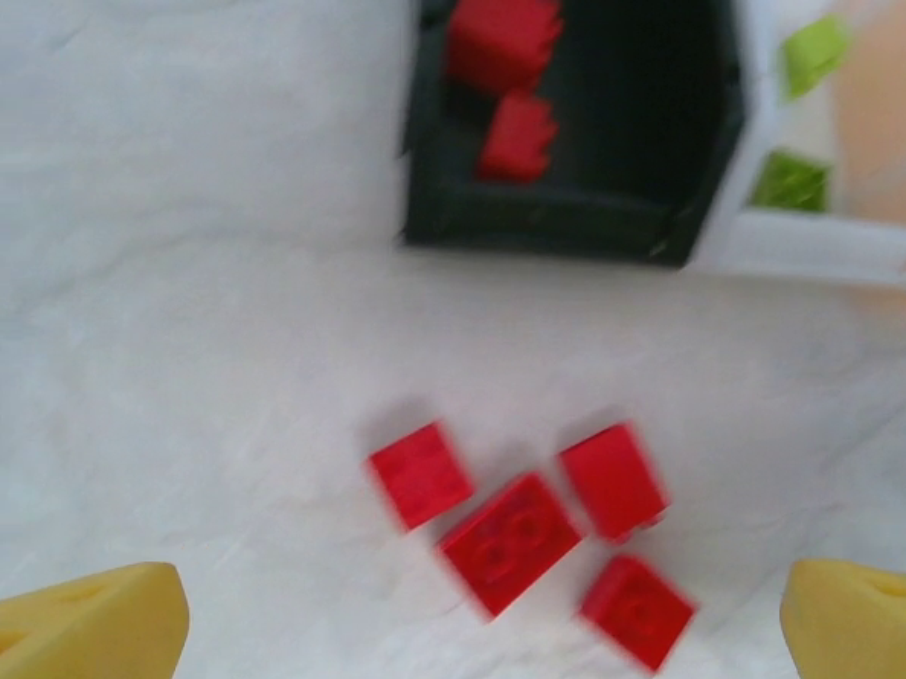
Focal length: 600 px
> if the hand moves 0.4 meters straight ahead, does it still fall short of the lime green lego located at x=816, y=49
No.
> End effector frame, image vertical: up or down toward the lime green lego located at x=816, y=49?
Up.
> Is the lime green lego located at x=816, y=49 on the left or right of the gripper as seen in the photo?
Right.
